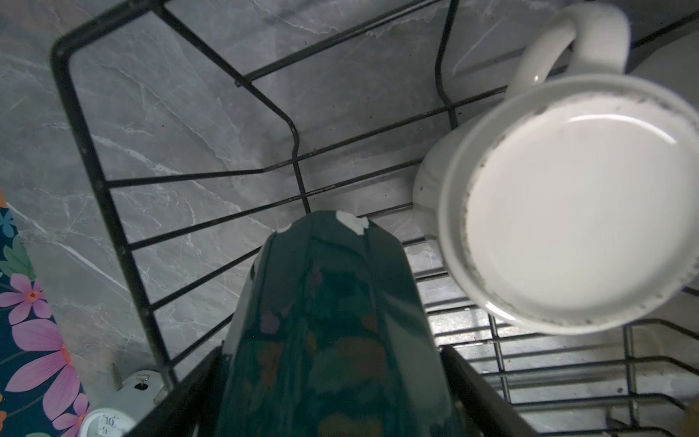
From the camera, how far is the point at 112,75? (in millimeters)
Depth: 218 mm.
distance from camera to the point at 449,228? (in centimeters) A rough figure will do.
That's 9 cm.
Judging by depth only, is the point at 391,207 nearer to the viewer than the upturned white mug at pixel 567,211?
No.
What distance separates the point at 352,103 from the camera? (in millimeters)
185 mm.
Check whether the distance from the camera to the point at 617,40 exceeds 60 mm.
Yes.
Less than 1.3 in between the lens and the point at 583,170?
No.
